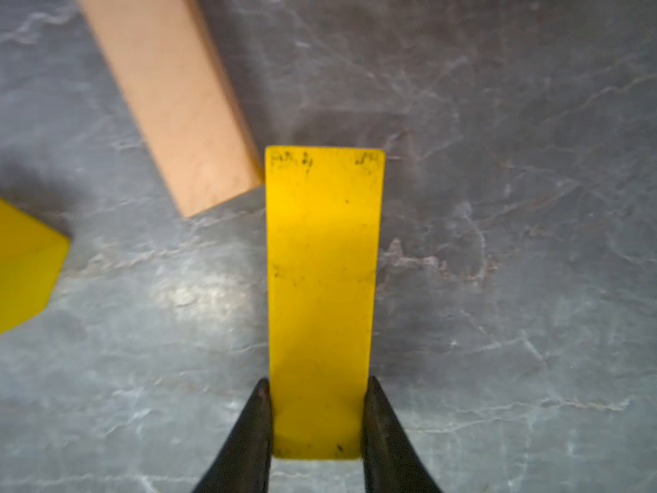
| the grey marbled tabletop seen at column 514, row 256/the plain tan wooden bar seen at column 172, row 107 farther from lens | the grey marbled tabletop |
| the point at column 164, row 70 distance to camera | 6.7 centimetres |
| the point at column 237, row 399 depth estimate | 10.8 centimetres |
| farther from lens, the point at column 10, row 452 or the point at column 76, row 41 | the point at column 10, row 452 |
